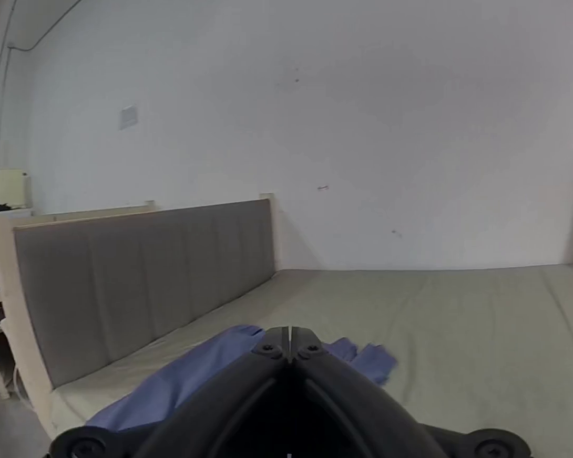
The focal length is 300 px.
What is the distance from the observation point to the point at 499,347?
543 mm

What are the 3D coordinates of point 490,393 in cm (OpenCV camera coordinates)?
(36.5, 31.1, 41.0)

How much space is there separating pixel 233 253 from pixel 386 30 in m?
1.226

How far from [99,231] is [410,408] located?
73.9 cm

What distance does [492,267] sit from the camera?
3.712 feet

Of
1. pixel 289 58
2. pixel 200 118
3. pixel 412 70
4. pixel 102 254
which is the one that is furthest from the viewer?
pixel 200 118

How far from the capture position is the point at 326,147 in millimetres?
1349

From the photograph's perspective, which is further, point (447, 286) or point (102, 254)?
point (447, 286)

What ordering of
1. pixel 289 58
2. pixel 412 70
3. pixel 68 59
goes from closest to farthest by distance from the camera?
1. pixel 412 70
2. pixel 289 58
3. pixel 68 59

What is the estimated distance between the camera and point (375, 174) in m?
1.281

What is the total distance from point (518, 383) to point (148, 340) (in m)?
0.872

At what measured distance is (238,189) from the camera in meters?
1.552

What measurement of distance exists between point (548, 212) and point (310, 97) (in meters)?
1.251

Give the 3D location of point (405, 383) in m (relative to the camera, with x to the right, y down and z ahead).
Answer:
(0.229, 0.307, 0.510)

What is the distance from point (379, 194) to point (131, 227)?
1015mm

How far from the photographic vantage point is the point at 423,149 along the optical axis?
1183 mm

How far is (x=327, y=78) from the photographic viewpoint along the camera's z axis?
50.81 inches

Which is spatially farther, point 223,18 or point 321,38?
point 223,18

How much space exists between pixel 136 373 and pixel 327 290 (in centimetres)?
74.3

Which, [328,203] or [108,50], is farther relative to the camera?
[108,50]

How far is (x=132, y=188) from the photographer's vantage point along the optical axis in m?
1.869

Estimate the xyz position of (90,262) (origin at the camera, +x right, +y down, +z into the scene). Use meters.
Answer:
(-0.445, 0.086, 0.587)

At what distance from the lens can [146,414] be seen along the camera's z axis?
1.414 ft
